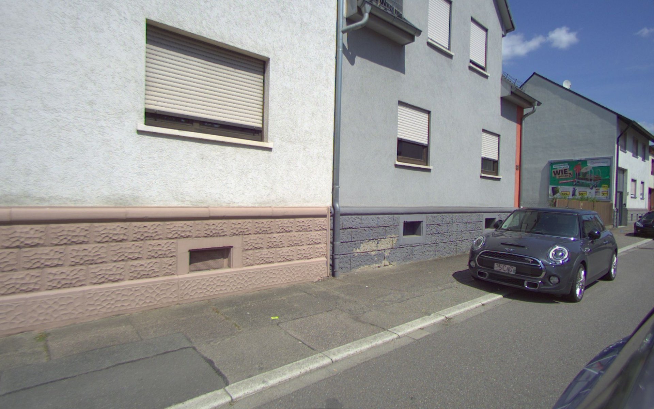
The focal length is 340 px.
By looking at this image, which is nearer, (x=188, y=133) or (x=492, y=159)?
(x=188, y=133)

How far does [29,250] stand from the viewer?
3.53 meters

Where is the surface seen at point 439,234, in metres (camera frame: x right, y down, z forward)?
(2.94, 0.82, 8.47)

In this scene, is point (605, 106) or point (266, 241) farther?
point (605, 106)

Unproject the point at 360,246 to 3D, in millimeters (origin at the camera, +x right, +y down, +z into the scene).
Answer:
(739, 873, 6628)

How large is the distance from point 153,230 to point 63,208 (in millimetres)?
936

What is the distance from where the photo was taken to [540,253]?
17.3 ft

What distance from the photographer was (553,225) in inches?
287

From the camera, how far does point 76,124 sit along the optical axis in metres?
3.79

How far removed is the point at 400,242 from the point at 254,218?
3.60 meters

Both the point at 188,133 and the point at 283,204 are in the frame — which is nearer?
the point at 188,133

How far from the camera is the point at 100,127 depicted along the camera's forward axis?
13.0 feet

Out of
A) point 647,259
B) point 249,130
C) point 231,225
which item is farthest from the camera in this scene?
point 647,259

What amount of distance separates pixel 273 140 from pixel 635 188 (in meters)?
31.4

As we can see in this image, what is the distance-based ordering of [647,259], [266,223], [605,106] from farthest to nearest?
1. [605,106]
2. [647,259]
3. [266,223]

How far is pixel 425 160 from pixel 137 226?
6.38 meters

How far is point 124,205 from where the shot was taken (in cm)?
408

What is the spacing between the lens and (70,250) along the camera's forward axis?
3.72 metres

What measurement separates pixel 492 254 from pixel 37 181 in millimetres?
6431

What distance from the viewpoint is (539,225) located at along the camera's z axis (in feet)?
24.1

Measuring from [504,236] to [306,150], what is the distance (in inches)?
149

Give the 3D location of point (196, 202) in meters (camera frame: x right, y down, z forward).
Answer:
(-1.74, 0.03, 4.66)

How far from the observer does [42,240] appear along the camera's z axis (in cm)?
357
